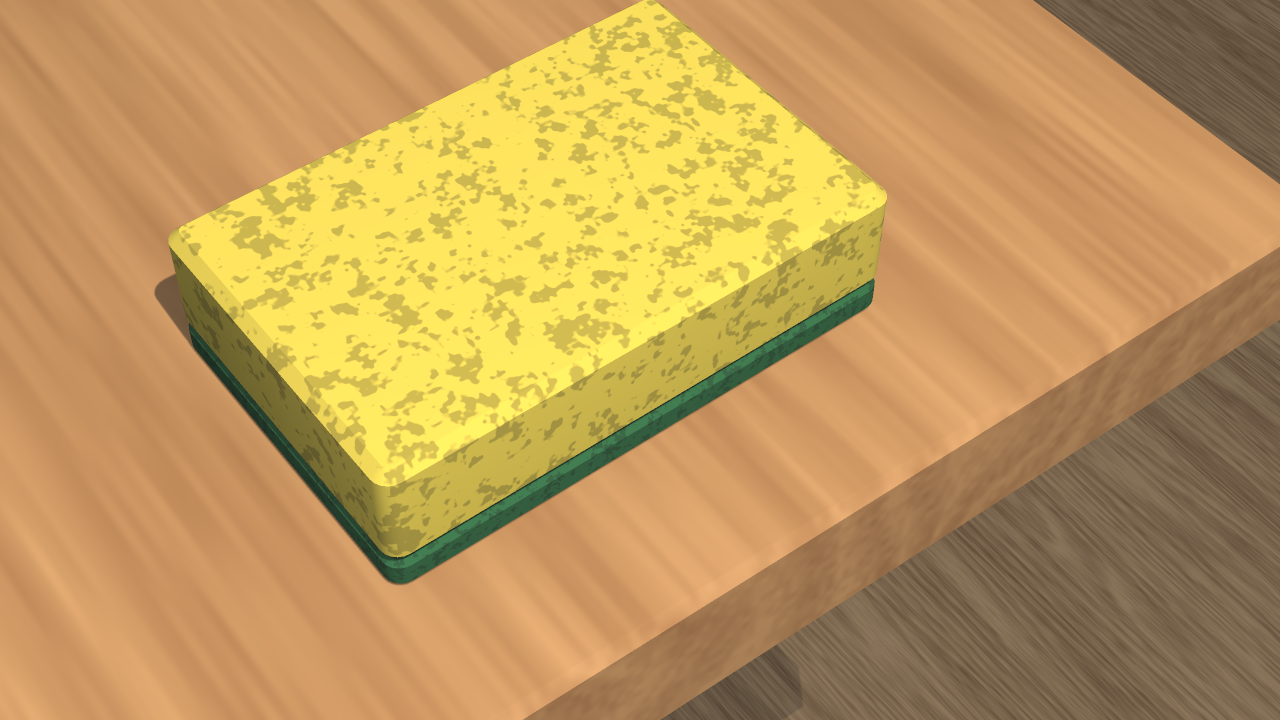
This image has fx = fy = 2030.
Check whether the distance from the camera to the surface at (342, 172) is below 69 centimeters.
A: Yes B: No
A

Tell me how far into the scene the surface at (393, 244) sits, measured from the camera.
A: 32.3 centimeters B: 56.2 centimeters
A

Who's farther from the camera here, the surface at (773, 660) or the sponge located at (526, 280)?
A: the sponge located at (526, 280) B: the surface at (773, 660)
B

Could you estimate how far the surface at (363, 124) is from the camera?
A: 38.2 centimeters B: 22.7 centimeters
A

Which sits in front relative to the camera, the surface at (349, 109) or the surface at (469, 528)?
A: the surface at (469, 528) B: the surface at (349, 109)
A

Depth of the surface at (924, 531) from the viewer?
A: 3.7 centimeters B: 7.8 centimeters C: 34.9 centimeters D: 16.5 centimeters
C

